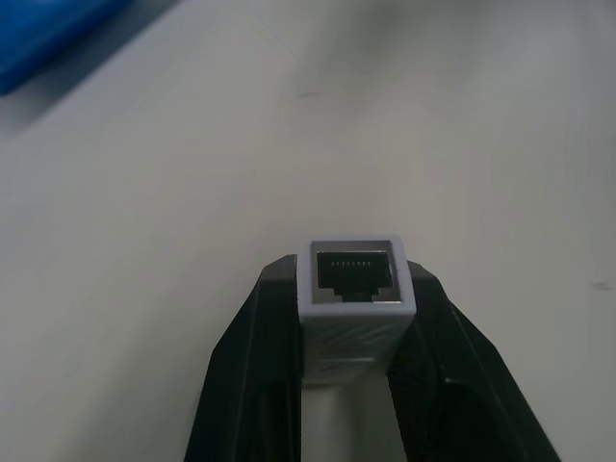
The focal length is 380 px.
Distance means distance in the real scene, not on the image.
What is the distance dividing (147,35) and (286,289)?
181 millimetres

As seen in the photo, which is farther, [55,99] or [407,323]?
[55,99]

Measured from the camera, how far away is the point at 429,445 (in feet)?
0.209

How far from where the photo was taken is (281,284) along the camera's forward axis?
74 millimetres

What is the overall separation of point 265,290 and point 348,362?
0.96 inches

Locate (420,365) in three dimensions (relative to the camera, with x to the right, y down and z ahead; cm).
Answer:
(1.9, 2.2, 6.4)

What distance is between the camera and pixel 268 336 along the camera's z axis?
0.207 feet

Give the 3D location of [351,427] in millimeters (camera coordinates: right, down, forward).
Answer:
(10, 44, 85)

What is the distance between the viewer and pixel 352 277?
0.073 meters

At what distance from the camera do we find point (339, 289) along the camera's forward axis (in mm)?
72

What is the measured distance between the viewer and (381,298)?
0.068m

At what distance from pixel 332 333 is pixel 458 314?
0.023 m

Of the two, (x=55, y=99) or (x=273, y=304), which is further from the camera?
(x=55, y=99)

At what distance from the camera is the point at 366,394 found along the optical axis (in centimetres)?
8.8

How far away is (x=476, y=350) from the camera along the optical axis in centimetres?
6.2

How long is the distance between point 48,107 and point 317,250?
0.496 feet

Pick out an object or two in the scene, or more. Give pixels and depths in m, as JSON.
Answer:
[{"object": "white coupler", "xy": [353, 280], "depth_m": 0.072}]
